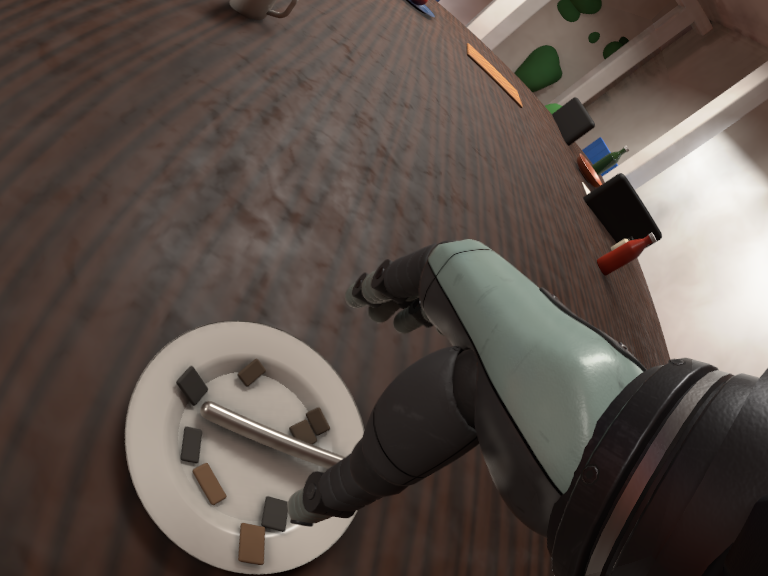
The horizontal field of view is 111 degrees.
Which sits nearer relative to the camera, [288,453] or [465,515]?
[288,453]

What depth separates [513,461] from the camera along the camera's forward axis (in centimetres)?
7.3

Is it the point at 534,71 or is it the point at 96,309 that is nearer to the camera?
the point at 96,309

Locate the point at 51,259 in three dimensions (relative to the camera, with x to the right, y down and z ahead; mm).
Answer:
(-260, -22, 234)

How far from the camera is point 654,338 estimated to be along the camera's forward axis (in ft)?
4.648

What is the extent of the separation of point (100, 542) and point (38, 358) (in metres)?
0.133

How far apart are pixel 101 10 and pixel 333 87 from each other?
1.334 feet

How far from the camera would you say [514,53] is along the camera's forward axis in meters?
4.359

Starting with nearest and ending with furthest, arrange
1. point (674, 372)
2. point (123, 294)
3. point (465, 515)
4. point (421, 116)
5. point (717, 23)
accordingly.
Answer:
point (674, 372) → point (123, 294) → point (465, 515) → point (421, 116) → point (717, 23)

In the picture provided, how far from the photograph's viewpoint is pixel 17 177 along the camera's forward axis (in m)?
0.230

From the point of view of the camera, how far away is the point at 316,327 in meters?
0.378

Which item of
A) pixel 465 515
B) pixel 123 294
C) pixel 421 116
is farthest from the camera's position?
pixel 421 116

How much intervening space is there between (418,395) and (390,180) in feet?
1.717

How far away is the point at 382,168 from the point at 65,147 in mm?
437

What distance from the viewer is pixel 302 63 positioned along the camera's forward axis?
59.6 centimetres

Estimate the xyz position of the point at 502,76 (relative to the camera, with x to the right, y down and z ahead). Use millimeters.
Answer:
(589, -1051, 1719)

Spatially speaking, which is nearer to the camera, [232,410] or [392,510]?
[232,410]

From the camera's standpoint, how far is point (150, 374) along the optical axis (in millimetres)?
241

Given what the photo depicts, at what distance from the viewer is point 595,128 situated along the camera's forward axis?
13.929ft

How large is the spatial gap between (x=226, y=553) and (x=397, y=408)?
0.712 feet

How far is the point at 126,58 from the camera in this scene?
358mm

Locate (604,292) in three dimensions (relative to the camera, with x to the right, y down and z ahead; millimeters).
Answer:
(690, 14, 1111)

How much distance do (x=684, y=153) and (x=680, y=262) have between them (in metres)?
0.848
